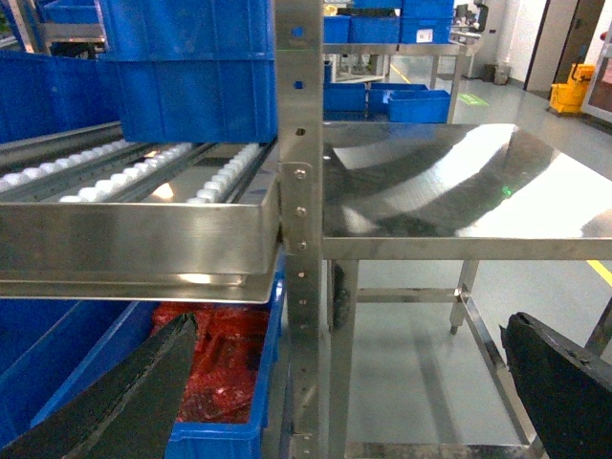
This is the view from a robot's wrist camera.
how far past pixel (588, 378) is pixel (440, 217), depth-wise -> 52.7 cm
Estimate how far pixel (31, 387) lies from the steel worktop at (458, 192) in the physical scene. -> 89.0 cm
What's the camera depth reading for the steel worktop at (458, 192)? -> 68.8 cm
Find which of pixel (131, 131) and pixel (520, 137) lies farther from the camera. -> Pixel (520, 137)
